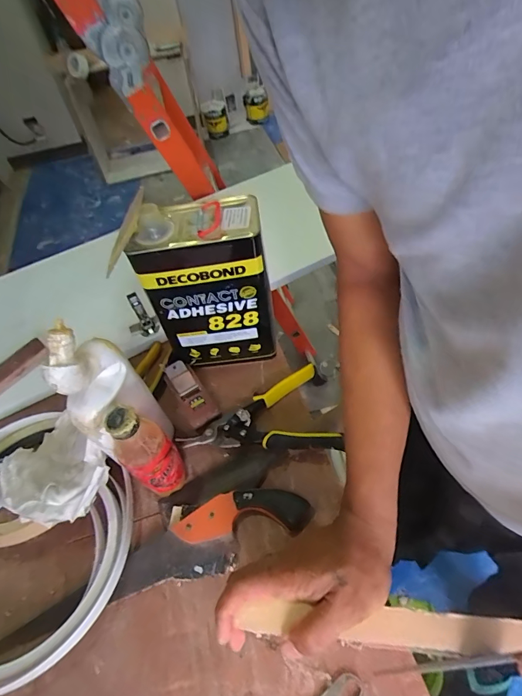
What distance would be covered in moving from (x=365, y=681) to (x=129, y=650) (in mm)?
249

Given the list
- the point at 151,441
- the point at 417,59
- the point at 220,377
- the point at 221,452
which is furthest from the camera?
the point at 220,377

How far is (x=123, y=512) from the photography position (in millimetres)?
454

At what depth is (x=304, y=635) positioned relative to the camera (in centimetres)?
27.6

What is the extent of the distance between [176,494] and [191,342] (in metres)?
0.213

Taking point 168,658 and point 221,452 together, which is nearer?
point 168,658

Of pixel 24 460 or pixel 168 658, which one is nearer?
pixel 168 658

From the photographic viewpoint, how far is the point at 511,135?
0.152m

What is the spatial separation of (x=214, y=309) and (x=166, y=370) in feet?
0.430

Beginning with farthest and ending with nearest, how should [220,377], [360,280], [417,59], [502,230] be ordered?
[220,377] > [360,280] > [502,230] > [417,59]

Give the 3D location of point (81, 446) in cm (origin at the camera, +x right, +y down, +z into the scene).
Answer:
(-22.9, 12.6, 48.7)

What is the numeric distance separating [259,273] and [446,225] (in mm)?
301

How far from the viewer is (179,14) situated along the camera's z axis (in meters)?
2.044

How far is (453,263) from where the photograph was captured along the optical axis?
0.220 meters

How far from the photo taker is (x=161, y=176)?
2394 mm

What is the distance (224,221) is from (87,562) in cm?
45.7

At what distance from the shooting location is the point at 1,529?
441 mm

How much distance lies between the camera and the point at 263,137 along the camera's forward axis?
2.612 meters

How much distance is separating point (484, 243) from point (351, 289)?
176 mm

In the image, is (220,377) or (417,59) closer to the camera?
(417,59)

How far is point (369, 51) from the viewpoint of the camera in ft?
0.572

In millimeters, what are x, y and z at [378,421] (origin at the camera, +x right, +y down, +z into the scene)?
(107, 67, 348)

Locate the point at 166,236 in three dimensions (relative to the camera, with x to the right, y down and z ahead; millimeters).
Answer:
(-113, -134, 460)
